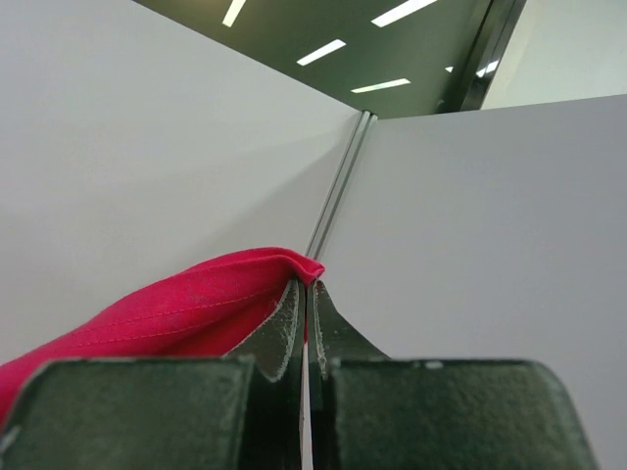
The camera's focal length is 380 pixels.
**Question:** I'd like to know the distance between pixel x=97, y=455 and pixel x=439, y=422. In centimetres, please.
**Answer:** 2.7

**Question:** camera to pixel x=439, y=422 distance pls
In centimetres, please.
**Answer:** 3.1

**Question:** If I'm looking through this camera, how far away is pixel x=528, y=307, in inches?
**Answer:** 16.9

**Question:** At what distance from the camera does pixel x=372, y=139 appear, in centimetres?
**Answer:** 75.2

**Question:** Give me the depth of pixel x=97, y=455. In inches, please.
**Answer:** 1.2

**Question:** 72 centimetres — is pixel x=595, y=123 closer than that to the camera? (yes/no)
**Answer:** yes

